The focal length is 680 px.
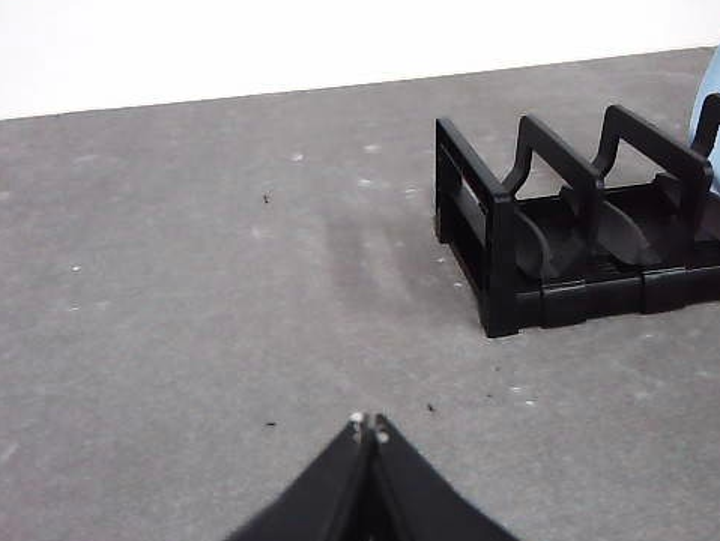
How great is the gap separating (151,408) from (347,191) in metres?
0.254

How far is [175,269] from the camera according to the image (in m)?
0.435

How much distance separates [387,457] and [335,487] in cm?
1.3

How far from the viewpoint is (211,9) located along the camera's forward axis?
722 mm

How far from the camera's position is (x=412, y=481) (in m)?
0.100

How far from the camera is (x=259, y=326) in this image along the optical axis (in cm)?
37.4

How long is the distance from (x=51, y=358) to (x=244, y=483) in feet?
0.479

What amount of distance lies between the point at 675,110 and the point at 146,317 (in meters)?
0.505

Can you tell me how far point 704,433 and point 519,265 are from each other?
13.0 cm

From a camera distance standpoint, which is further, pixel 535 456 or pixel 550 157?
pixel 550 157

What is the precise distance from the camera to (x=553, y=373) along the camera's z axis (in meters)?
0.326

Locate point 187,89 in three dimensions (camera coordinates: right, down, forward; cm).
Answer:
(-18.7, -19.6, 75.5)

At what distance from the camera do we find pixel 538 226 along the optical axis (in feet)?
1.390

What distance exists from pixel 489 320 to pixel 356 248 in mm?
125

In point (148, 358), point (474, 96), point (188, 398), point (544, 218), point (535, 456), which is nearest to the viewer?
point (535, 456)

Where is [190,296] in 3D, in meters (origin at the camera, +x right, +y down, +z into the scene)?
(-0.100, 0.016, 0.405)

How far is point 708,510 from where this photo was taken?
0.251 meters

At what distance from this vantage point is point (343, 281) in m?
0.410

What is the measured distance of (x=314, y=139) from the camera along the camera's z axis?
62.7 cm

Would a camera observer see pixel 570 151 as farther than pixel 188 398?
Yes

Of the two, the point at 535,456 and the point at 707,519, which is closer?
the point at 707,519

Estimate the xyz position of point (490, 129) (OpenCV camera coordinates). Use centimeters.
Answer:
(11.8, -12.7, 62.0)

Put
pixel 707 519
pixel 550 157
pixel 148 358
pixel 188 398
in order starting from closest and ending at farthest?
pixel 707 519
pixel 188 398
pixel 148 358
pixel 550 157
